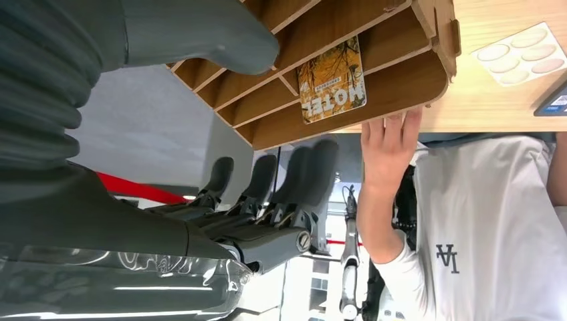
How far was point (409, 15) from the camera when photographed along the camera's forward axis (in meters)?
0.161

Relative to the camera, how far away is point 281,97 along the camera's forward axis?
0.239 m

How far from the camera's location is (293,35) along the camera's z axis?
19.6 centimetres

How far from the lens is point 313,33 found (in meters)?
0.179

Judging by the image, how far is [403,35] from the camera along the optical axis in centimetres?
16.0

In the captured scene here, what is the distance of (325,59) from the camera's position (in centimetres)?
19.2

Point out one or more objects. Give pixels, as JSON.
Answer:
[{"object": "brown slatted wooden card rack", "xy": [374, 100]}, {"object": "small rectangular card", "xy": [331, 79]}]

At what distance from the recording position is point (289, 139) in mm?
265

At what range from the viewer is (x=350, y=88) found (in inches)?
7.01
